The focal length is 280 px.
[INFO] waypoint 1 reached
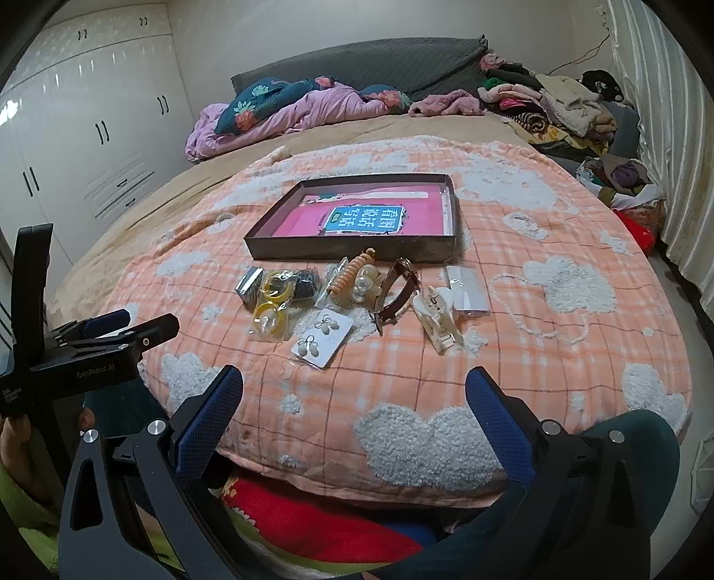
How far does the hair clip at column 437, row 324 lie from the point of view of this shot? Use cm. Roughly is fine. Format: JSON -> {"value_cm": 24}
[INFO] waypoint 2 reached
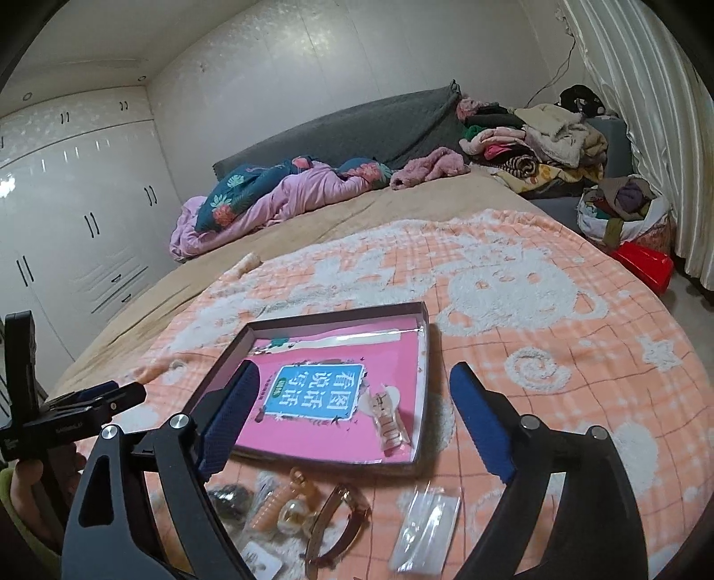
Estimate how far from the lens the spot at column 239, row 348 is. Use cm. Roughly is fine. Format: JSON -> {"value_cm": 42}
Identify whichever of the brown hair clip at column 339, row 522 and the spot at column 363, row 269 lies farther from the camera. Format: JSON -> {"value": "spot at column 363, row 269"}
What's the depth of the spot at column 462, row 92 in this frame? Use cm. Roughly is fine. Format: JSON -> {"value_cm": 155}
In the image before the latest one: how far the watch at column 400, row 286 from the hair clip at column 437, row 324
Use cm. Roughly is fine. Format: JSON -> {"value_cm": 9}
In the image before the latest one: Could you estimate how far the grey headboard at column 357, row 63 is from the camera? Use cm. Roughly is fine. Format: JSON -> {"value_cm": 155}
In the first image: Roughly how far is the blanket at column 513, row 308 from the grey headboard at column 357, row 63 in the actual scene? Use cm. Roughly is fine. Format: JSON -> {"value_cm": 221}
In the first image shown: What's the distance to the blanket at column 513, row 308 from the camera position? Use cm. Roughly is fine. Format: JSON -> {"value_cm": 26}
